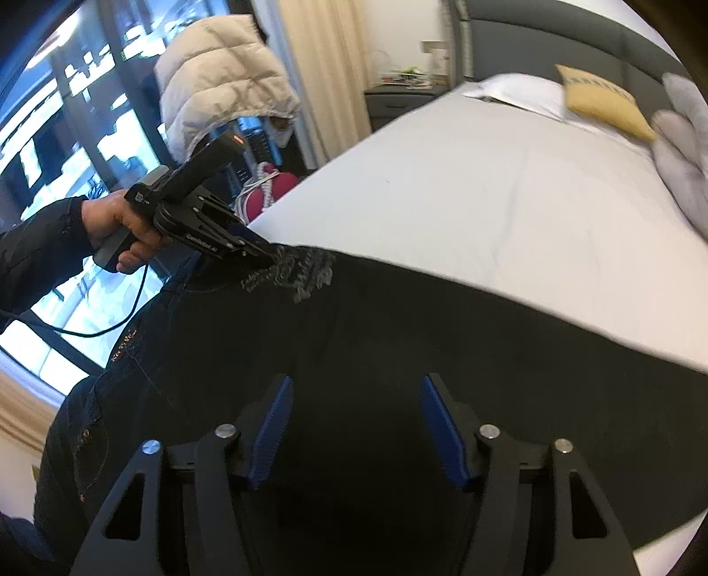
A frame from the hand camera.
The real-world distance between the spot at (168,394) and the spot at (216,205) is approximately 19.5 cm.
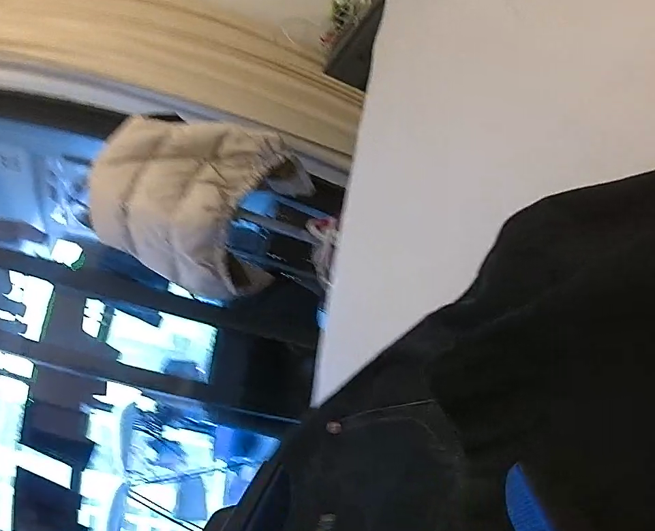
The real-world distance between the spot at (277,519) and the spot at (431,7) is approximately 73.7 cm.
